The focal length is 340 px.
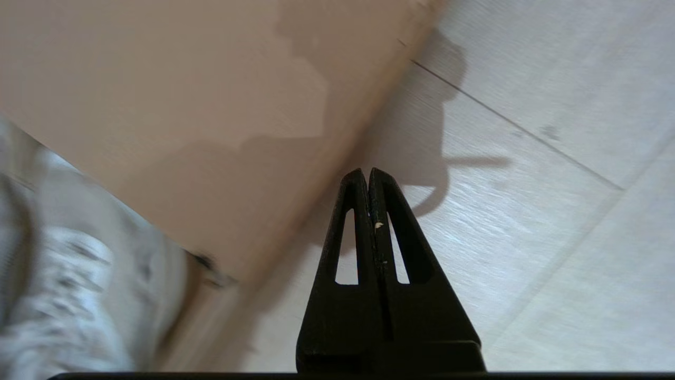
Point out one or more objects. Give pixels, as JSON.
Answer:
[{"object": "lid", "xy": [184, 105]}]

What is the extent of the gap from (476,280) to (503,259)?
19 mm

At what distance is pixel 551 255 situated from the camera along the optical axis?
0.180 m

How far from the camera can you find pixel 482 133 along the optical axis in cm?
17.3

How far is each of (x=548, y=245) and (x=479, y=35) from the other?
0.114 metres

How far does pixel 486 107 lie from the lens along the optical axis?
0.556ft

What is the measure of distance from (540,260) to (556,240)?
14 millimetres

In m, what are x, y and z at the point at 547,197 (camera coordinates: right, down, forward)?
(0.108, 0.004, 0.173)

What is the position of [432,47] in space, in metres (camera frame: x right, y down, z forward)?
(0.047, -0.072, 0.169)

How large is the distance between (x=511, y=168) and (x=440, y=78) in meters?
0.059

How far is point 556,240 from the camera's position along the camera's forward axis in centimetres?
17.8

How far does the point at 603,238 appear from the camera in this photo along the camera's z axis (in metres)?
0.171

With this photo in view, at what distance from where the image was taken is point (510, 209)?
0.181 m

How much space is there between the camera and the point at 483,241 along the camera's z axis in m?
0.188

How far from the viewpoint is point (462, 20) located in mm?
162
